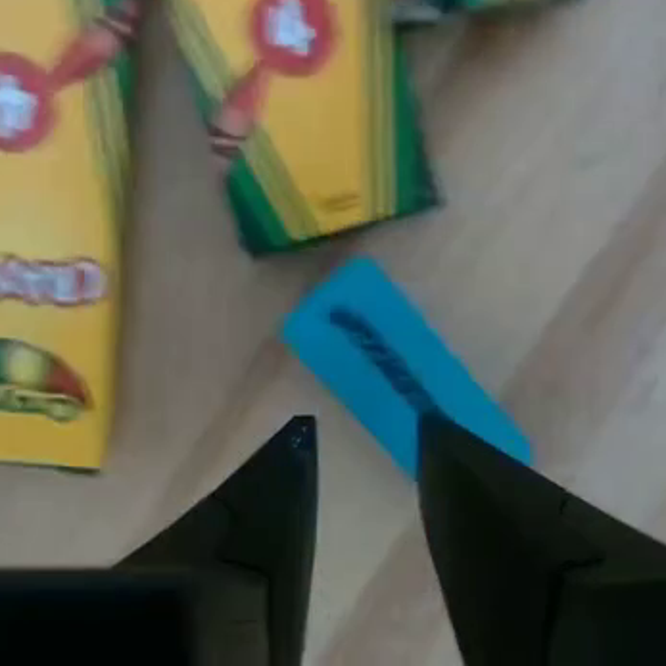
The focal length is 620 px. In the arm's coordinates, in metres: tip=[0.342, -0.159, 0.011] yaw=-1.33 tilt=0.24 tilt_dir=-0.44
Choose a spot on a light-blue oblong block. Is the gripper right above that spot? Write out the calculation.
Light-blue oblong block: pixel (405, 369)
Going straight down, the gripper lands at: (344, 410)
Gap right in the picture ≈ 0.011 m
Gap up in the picture ≈ 0.009 m
Picture right, in the arm's axes = (cos(yaw), sin(yaw)) = (cos(-1.33), sin(-1.33)) = (0.238, -0.971)
Picture up, in the arm's axes = (-sin(yaw), cos(yaw)) = (0.971, 0.238)
Move = gap right * picture right + gap up * picture up = 0.011 * (0.238, -0.971) + 0.009 * (0.971, 0.238) = (0.011, -0.009) m
Target = tip + move = (0.342, -0.159) + (0.011, -0.009) = (0.353, -0.168) m
Length of the move = sqrt(0.011^2 + (-0.009)^2) = 0.014 m
Lined up (within 0.02 m)? 0.014 < 0.02, so yes
